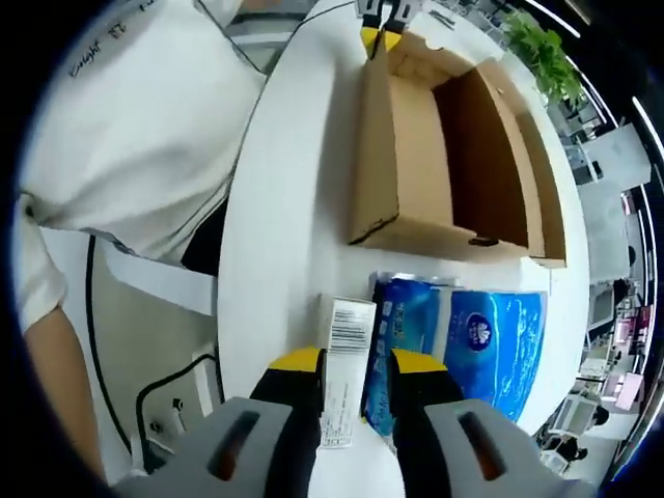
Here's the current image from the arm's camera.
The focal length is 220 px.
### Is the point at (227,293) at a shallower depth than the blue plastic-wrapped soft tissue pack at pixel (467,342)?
no

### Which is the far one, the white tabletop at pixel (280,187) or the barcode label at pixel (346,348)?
white tabletop

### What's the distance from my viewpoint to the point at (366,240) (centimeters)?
17.0

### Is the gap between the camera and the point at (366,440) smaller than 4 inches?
no

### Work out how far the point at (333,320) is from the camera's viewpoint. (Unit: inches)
5.1

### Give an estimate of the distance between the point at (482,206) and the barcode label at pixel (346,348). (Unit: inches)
8.4

